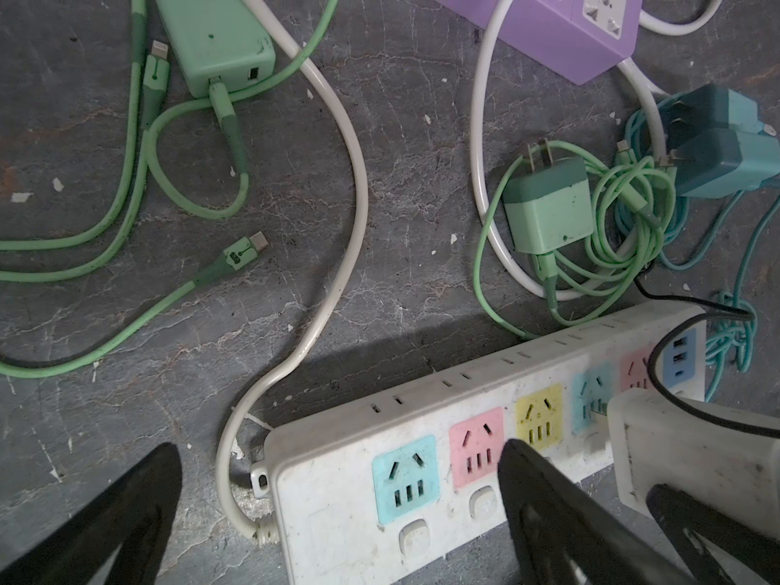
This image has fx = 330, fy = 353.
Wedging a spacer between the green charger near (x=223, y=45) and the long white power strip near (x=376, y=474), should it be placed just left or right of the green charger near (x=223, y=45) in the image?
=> Right.
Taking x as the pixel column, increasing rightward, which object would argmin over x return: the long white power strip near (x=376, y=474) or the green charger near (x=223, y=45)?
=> The green charger.
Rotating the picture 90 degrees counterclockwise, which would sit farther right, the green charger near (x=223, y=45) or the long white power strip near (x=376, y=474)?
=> The long white power strip.
